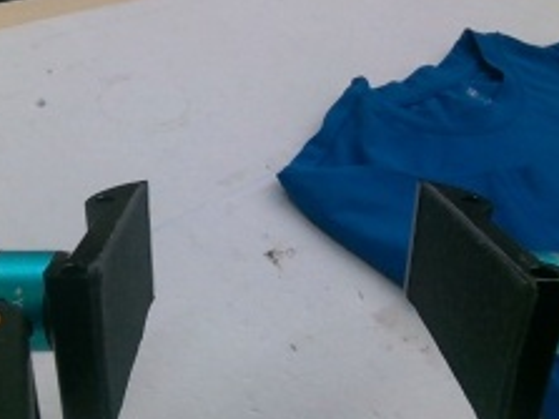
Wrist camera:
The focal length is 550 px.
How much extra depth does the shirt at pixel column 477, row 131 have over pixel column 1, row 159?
2.7 inches

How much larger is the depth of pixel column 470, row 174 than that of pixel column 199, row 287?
3.0 inches

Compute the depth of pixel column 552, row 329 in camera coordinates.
3.0 inches

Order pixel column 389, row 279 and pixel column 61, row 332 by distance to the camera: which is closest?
pixel column 61, row 332

